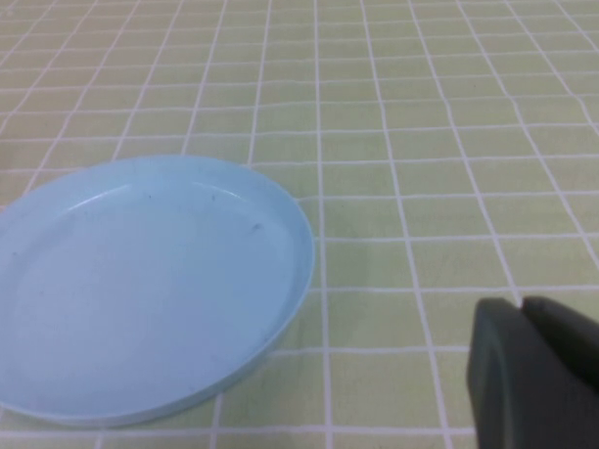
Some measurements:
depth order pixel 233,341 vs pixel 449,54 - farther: Pixel 449,54
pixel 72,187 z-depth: 39 cm
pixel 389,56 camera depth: 59 cm
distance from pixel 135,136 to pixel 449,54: 31 cm
